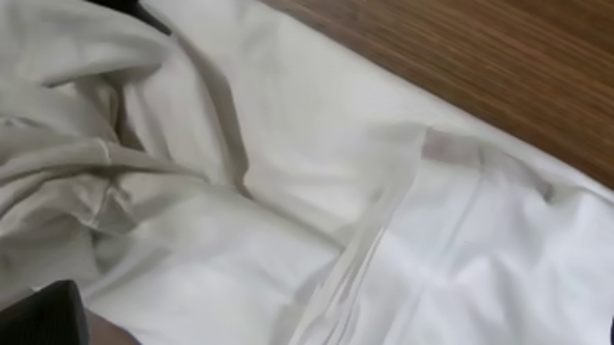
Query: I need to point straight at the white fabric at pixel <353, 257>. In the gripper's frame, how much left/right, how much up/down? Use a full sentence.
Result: Move the gripper 0.4 cm to the left and 8.7 cm down.
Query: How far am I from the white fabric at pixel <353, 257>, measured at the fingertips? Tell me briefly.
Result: Something like 14.8 cm.
